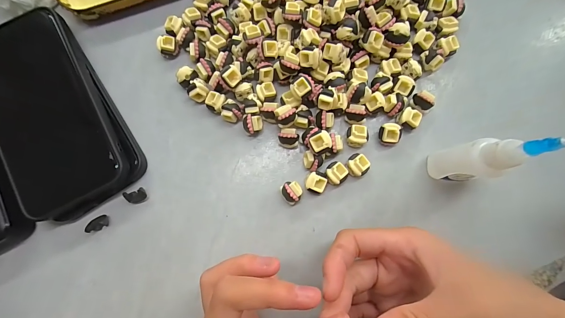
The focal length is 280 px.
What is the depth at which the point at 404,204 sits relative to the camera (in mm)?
211

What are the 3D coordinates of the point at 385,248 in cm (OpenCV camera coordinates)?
(6.2, 5.4, 16.8)

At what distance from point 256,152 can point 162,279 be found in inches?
4.69

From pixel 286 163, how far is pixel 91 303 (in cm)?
18.1

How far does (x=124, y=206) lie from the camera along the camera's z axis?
0.217m

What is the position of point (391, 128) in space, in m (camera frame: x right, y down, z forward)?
(0.081, -0.023, 0.205)

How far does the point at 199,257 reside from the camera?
0.682 ft

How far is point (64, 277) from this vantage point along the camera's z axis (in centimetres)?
21.0

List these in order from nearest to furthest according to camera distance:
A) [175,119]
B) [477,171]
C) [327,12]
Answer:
[477,171], [327,12], [175,119]

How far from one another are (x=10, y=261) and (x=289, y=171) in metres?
0.226

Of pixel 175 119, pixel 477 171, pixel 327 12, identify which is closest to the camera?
pixel 477 171

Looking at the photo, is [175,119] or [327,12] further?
[175,119]

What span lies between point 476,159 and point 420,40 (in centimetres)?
10.6

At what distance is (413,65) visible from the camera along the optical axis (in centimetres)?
21.1

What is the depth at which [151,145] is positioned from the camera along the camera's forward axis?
22.4 cm

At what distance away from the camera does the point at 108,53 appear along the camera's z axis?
239 millimetres

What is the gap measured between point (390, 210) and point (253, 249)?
4.24 inches

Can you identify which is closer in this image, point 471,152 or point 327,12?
point 471,152

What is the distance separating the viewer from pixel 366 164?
0.205 meters

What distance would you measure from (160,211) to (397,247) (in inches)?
6.80

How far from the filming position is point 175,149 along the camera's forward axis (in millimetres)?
223

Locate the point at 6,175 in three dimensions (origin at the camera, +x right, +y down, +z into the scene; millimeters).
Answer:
(-200, 12, 201)

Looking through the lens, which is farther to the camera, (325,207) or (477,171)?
(325,207)
